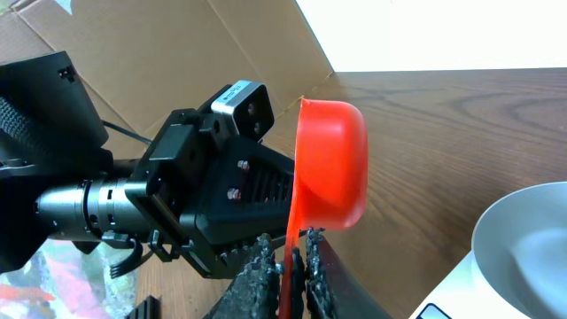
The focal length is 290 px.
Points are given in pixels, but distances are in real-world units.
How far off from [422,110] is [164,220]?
0.523m

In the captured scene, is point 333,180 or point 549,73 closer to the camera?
point 333,180

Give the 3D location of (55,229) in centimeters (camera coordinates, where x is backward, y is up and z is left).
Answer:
(-18.0, -4.5, 14.2)

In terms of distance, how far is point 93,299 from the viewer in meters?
0.881

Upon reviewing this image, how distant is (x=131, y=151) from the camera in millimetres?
812

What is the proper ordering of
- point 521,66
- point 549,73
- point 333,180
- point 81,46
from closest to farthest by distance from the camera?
point 333,180 < point 549,73 < point 521,66 < point 81,46

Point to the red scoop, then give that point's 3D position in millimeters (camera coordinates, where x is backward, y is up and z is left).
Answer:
(330, 164), at (-105, -2, -18)

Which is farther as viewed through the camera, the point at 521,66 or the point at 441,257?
the point at 521,66

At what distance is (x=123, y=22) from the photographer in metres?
0.727

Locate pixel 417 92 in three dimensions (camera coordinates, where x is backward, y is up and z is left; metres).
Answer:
(-0.589, 0.135, -0.282)

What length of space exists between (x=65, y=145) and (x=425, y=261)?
13.82 inches

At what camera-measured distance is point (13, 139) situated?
0.496 ft

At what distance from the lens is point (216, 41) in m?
0.818

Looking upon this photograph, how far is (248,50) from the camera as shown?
85.7cm

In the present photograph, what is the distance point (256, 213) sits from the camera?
0.471ft

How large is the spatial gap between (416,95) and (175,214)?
57.3cm

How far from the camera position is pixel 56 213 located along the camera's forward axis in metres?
0.175

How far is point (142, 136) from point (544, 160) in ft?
2.791
